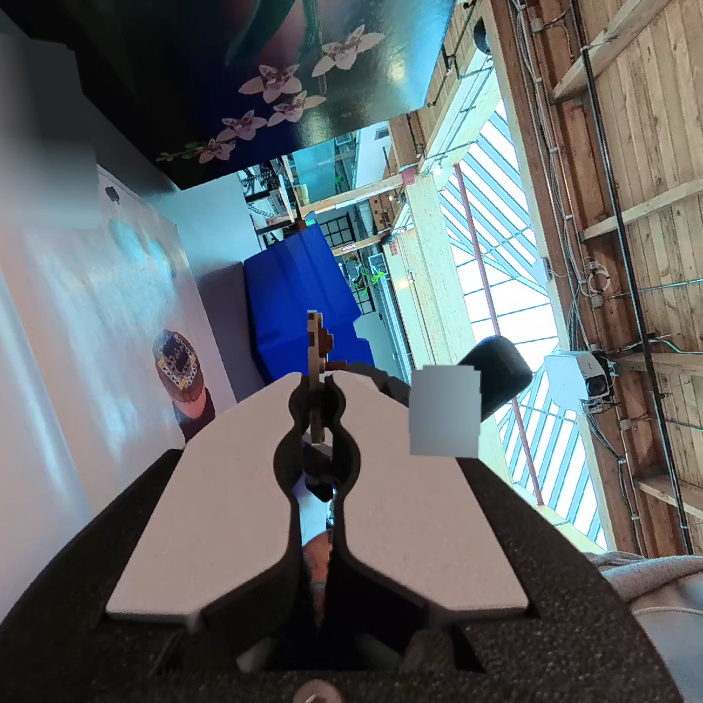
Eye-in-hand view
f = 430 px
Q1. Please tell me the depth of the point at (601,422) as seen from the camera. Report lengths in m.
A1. 4.559

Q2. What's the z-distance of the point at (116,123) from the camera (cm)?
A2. 24.6

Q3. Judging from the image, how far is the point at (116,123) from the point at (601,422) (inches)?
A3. 201.9

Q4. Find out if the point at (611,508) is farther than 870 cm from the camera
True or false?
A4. False.

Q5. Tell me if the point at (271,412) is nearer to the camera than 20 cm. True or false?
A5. True.

